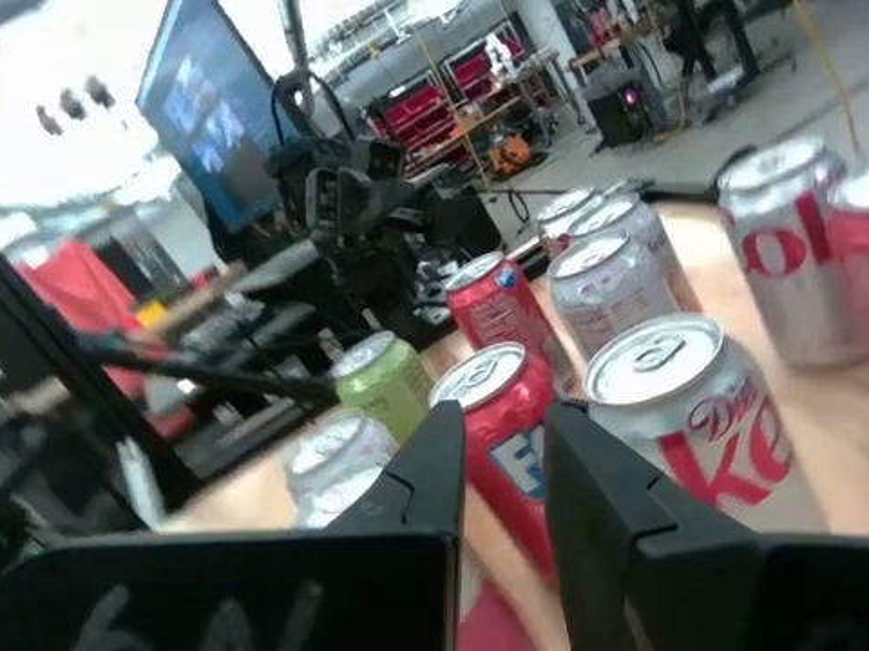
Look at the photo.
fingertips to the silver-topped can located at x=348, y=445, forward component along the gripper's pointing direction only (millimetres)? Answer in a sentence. Measured along the approach axis, the fingertips are short of the silver-topped can located at x=348, y=445 by 157 mm.
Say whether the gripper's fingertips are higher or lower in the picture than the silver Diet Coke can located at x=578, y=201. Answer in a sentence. In the picture, the gripper's fingertips appear lower than the silver Diet Coke can located at x=578, y=201.
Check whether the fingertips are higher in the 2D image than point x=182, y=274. No.
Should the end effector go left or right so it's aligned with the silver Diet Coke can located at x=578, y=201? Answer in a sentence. To center on the silver Diet Coke can located at x=578, y=201, the arm must translate right.
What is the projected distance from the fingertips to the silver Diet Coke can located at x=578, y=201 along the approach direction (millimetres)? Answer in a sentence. The forward distance from the fingertips along the tool axis to the silver Diet Coke can located at x=578, y=201 is 346 mm.
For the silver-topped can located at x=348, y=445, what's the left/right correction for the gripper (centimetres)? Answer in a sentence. To line the gripper up with the silver-topped can located at x=348, y=445, it needs to move 6.2 cm to the left.
